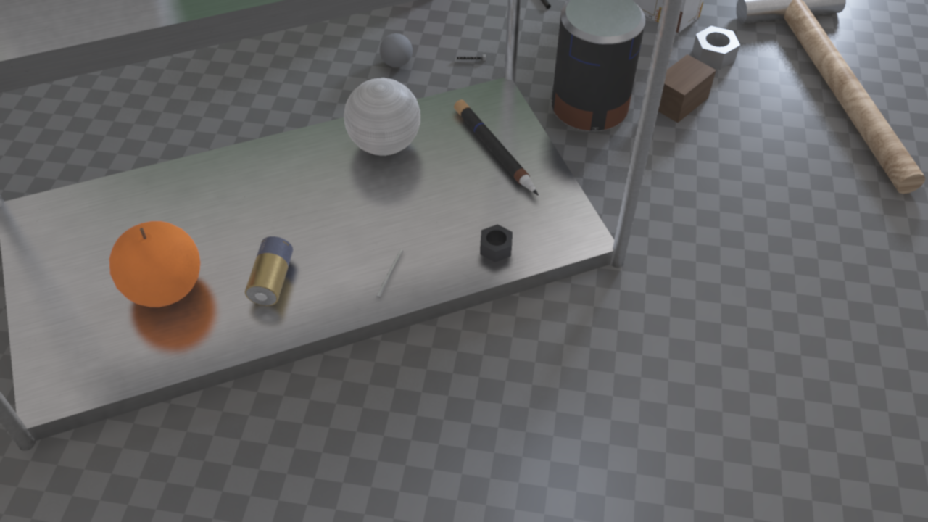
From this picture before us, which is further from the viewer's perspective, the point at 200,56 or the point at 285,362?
the point at 200,56

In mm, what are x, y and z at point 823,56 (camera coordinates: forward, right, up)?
(917, 354, 202)

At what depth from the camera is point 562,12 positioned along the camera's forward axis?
818 millimetres

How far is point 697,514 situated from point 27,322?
0.516 metres

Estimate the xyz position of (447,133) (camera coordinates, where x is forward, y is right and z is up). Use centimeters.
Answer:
(84.9, -1.5, 11.6)

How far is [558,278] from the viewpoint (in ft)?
2.503

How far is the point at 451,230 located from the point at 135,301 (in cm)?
25.4

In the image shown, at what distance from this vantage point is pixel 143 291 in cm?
68.6

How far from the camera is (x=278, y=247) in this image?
0.730m

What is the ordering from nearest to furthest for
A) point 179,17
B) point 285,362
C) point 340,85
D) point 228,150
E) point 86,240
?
point 179,17
point 285,362
point 86,240
point 228,150
point 340,85

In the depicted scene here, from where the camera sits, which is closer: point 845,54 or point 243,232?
point 243,232

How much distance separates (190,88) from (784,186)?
22.48 inches

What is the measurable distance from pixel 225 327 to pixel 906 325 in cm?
53.5

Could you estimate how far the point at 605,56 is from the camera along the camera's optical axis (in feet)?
2.637

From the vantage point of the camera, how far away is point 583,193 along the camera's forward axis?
80.3 centimetres

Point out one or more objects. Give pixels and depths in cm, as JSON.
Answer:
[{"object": "hammer", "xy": [839, 81], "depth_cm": 89.3}, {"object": "battery", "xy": [269, 271], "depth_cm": 71.5}]

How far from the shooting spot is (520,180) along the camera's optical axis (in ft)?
2.631

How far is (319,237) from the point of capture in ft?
2.525
